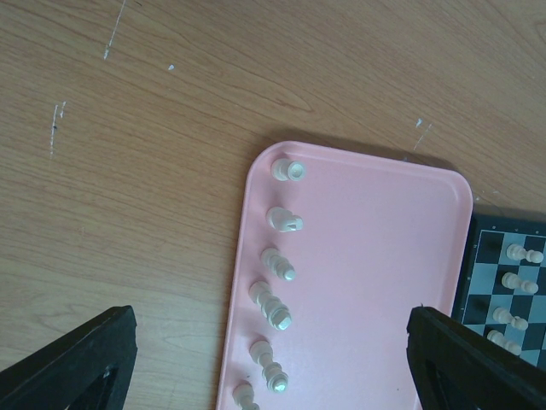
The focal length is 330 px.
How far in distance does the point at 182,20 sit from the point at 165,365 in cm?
24.7

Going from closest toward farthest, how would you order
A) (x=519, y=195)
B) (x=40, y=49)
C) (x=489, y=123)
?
(x=40, y=49), (x=489, y=123), (x=519, y=195)

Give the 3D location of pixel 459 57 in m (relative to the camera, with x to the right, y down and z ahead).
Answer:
(0.172, -0.135, 0.299)

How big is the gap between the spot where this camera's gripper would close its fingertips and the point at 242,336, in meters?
0.185

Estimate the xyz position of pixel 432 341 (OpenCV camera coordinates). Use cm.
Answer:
(3.9, 3.3, 8.0)

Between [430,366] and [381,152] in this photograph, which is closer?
[430,366]

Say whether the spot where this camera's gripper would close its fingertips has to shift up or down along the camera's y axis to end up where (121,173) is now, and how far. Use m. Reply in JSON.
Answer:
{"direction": "up", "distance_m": 0.056}

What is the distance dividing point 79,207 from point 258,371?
0.187 meters

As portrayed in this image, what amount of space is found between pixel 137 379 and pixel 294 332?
0.126 metres

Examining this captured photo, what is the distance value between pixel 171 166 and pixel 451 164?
25.4 centimetres

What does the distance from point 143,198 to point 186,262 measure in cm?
5.6

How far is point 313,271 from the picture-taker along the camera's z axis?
0.279 meters

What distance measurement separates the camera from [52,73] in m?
0.202

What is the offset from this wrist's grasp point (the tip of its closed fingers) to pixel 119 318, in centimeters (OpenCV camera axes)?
(-4.0, -0.6, -1.0)

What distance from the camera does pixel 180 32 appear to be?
222 mm

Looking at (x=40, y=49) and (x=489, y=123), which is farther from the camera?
(x=489, y=123)

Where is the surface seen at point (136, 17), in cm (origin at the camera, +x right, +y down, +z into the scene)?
(-8.6, -12.2, 21.3)

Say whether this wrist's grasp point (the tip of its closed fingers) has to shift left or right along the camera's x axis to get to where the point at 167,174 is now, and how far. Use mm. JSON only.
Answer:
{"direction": "left", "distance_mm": 72}

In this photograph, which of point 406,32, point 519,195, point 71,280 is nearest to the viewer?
point 71,280

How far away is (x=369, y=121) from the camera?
27.9 centimetres

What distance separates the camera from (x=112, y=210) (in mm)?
224

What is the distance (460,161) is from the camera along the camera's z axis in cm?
31.6

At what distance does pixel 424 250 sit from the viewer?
1.029 ft

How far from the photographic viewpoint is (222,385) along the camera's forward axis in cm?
25.9

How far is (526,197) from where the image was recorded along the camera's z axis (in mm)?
352

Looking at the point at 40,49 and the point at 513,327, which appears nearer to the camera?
the point at 40,49

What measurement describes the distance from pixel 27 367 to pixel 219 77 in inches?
8.36
